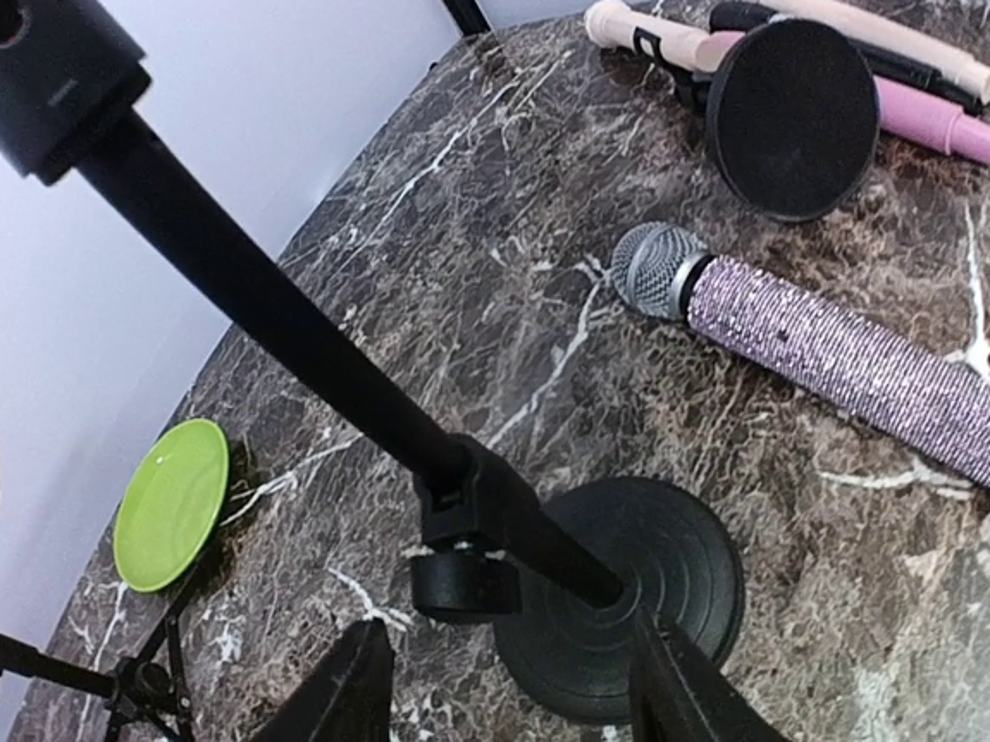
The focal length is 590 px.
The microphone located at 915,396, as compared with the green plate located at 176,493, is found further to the right in the image.
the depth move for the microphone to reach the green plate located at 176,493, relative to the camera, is farther
